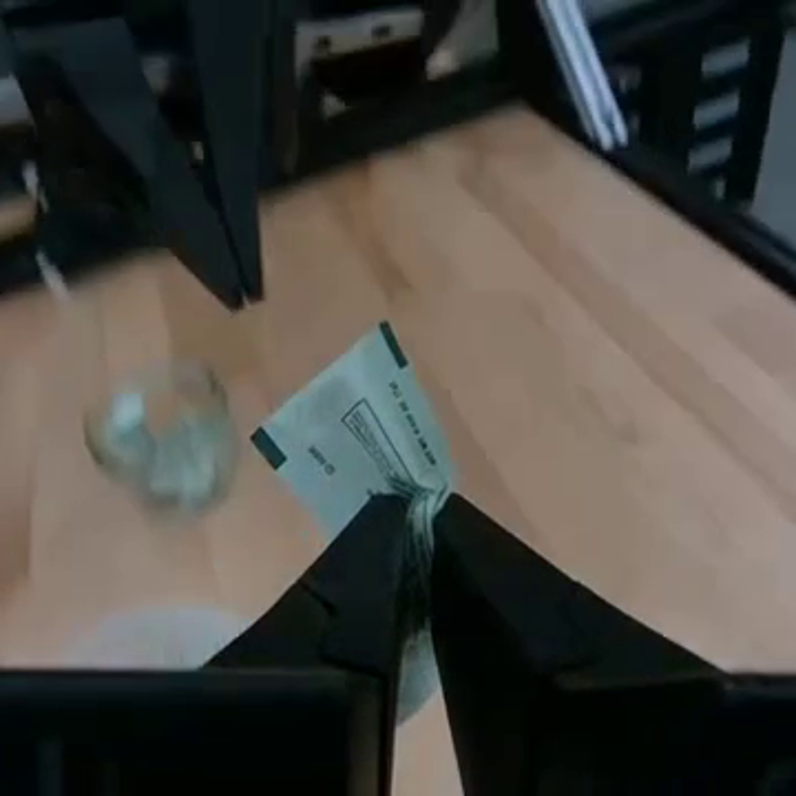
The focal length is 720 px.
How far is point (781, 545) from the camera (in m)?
0.287
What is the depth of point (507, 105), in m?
0.596
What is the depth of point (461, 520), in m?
0.093
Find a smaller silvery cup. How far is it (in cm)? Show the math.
Location: (162, 432)
Opposite edges: (137, 379), (202, 510)
Span in pixels = sqrt((202 - 137)^2 + (510 - 379)^2) = 146 px
Real span: about 7.7 cm
Depth = focal length * real span / span in pixels = 720 * 7.7 / 146 = 38.0 cm
